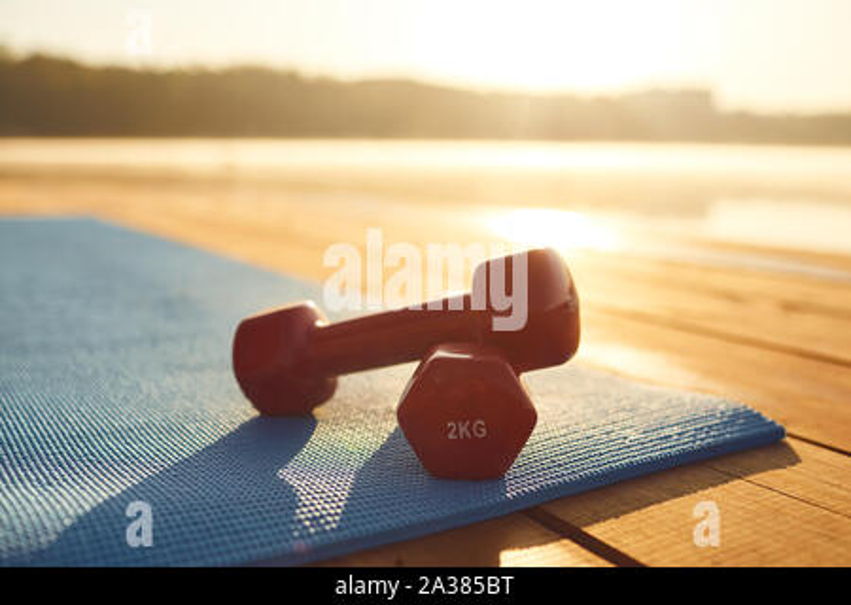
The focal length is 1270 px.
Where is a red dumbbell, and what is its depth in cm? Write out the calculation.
Location: (392, 337)
Edge pixels: (233, 367), (577, 303)
Size in the image = sqrt((577 - 233)^2 + (367 - 303)^2) = 350 px
Real size: about 18.0 cm
Distance = focal length * real size / size in the image = 1270 * 18.0 / 350 = 65.3 cm
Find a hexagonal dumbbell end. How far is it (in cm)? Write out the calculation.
Location: (466, 413)
Edge pixels: (443, 345), (488, 477)
Size in the image = sqrt((488 - 443)^2 + (477 - 345)^2) = 139 px
Real size: about 6.3 cm
Distance = focal length * real size / size in the image = 1270 * 6.3 / 139 = 57.6 cm
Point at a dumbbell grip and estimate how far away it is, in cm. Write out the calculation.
Location: (390, 337)
Edge pixels: (307, 356), (485, 318)
Size in the image = sqrt((485 - 307)^2 + (356 - 318)^2) = 182 px
Real size: about 9.3 cm
Distance = focal length * real size / size in the image = 1270 * 9.3 / 182 = 64.9 cm
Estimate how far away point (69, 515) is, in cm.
53.9
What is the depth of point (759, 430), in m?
0.649
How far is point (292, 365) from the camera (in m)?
0.665
